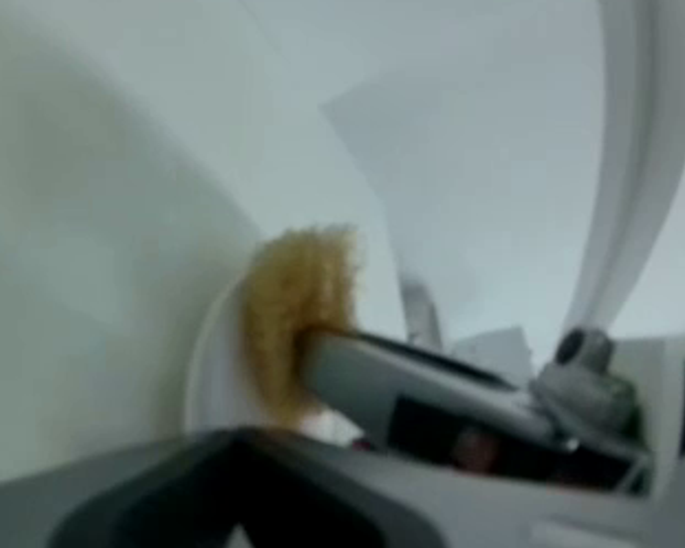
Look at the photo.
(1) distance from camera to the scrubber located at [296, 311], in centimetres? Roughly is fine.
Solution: approximately 14 cm
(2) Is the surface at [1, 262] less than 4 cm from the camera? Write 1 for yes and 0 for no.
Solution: 0
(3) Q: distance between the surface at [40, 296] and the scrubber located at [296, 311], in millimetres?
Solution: approximately 100 mm
